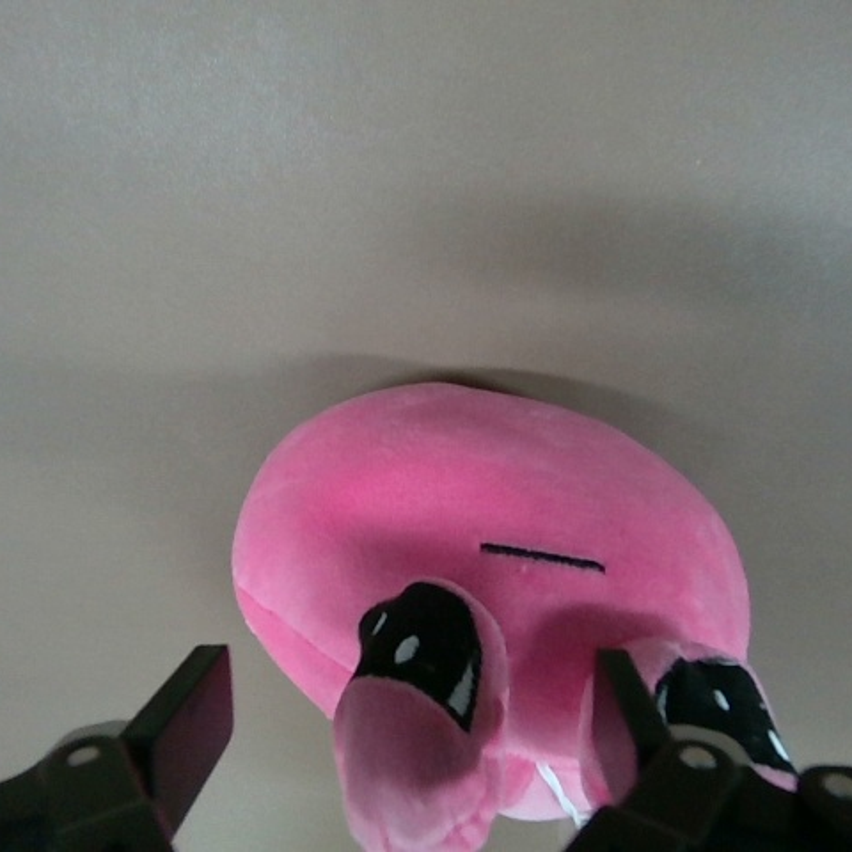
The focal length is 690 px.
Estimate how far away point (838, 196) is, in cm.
27.8
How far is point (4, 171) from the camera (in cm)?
27.1
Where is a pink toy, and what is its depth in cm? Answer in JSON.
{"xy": [446, 542], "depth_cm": 19.4}
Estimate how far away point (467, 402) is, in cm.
24.8
